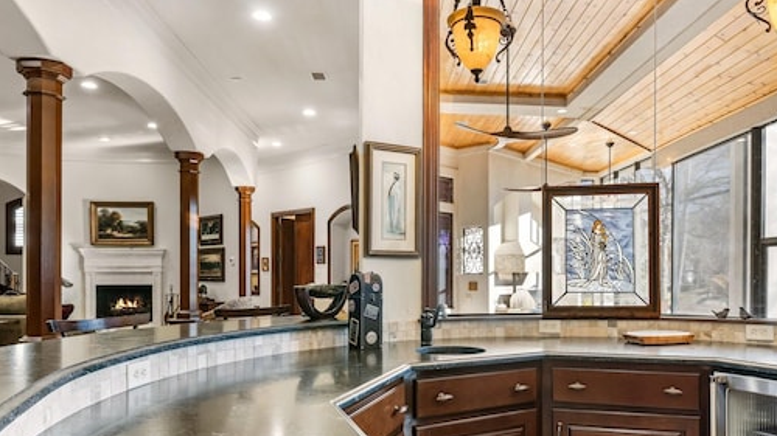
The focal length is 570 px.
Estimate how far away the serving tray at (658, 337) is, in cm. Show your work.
Opposite edges: (623, 337), (694, 337)
True size ≈ 34.5 cm
Size in the image = 694 - 623 = 71 px
Distance = focal length × true size / size in the image = 570 × 34.5 / 71 = 277.0 cm
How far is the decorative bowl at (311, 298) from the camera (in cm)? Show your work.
Opposite edges: (295, 296), (347, 296)
True size ≈ 26.0 cm
Size in the image = 347 - 295 = 52 px
Distance = focal length × true size / size in the image = 570 × 26.0 / 52 = 285.0 cm
